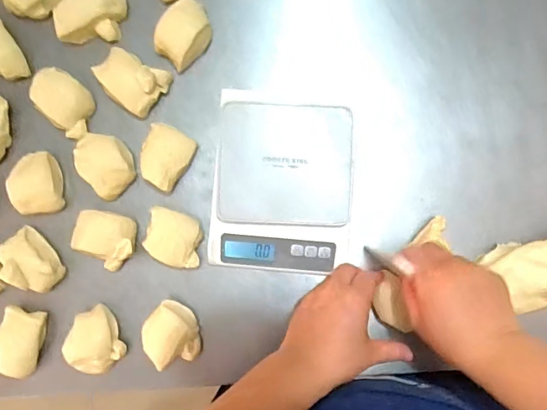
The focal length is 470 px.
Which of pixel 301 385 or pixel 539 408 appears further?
pixel 301 385

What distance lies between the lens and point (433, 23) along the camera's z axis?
53.4 cm

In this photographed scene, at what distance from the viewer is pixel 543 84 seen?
52.0 centimetres

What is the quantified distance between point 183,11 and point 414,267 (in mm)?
350

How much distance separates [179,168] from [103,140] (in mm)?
83

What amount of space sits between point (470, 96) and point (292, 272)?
277 mm

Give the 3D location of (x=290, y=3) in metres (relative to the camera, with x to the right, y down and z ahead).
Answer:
(0.019, -0.227, 0.540)

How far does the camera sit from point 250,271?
511 millimetres

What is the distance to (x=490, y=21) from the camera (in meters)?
0.530

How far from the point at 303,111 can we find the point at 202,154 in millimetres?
124

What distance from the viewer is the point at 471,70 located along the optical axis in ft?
1.730

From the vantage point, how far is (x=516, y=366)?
0.347 m

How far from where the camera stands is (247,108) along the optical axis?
1.571 feet

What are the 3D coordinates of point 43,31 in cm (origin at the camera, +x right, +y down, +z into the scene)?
(-25.3, -19.0, 52.7)

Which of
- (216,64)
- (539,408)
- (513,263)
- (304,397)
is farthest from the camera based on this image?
(216,64)

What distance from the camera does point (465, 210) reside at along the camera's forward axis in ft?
1.679

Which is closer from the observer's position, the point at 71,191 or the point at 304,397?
the point at 304,397

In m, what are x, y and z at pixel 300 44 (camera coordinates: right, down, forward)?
(0.031, -0.181, 0.541)

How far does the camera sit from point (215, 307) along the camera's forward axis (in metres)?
0.533

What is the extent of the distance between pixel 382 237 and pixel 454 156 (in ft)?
0.393

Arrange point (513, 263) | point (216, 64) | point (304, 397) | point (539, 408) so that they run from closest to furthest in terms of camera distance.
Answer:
point (539, 408), point (304, 397), point (513, 263), point (216, 64)

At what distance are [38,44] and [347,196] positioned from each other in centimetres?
37.7

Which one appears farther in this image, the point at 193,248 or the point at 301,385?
the point at 193,248
